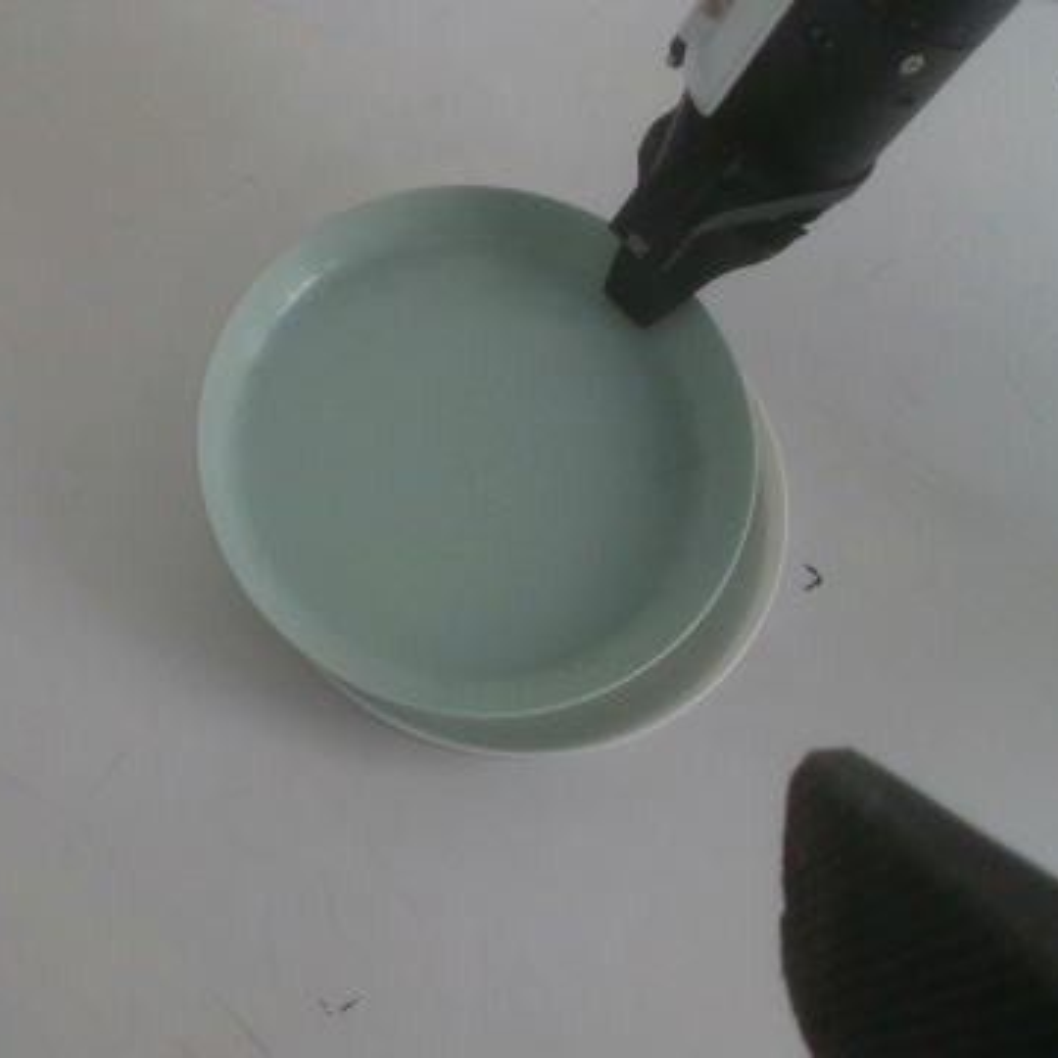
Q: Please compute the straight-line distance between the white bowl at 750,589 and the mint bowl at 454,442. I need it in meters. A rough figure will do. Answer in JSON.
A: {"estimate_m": 0.11}
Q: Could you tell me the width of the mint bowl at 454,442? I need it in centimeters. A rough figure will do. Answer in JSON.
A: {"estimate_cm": 20}
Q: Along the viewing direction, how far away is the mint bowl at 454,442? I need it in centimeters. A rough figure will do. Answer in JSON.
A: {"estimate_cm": 44}
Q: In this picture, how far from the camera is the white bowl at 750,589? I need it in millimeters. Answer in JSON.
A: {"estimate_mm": 434}
